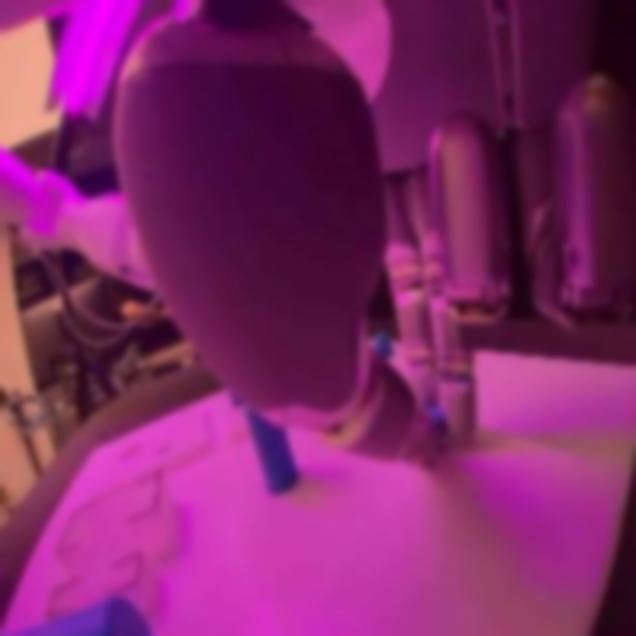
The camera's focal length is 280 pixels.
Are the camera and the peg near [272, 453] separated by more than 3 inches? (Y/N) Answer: Y.
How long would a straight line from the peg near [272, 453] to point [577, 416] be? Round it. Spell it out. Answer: Six inches.
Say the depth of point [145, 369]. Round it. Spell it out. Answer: Fifty-nine inches.
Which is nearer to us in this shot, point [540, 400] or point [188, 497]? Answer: Point [540, 400].
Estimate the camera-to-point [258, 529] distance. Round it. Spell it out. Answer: Five inches.
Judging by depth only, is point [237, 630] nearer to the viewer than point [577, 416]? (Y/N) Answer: Y.
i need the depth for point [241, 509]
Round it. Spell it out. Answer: Five inches.
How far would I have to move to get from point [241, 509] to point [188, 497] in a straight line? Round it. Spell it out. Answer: Two inches.
